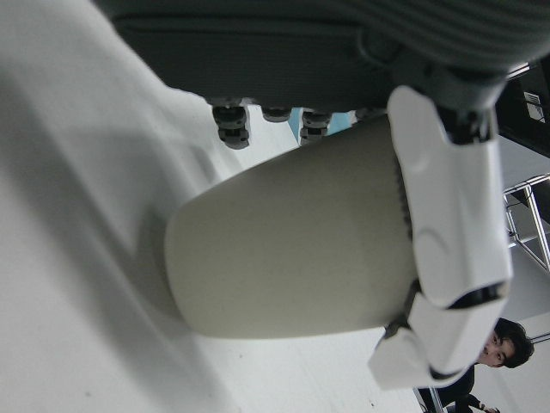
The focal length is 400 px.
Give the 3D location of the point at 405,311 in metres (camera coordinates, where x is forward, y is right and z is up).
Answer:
(0.101, 0.033, -0.027)

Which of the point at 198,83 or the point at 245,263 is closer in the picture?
the point at 198,83

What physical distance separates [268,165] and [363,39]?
5.9 cm

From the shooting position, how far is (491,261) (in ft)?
0.252

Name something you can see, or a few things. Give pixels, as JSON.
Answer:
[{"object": "person", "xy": [506, 348]}]

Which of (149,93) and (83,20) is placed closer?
(83,20)

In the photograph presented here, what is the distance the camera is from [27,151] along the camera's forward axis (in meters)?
0.118

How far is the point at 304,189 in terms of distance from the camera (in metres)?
0.114

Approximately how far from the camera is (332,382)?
1.004ft

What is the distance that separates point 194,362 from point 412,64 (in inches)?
5.17

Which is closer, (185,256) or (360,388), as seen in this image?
(185,256)

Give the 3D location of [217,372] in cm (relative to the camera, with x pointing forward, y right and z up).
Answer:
(16.6, -2.4, -7.0)

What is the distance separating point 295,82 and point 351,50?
0.050 ft

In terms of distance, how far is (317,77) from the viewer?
0.087 m

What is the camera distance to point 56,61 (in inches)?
5.77

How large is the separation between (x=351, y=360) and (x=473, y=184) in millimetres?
362

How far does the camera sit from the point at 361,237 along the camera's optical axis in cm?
10.6

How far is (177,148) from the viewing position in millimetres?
214
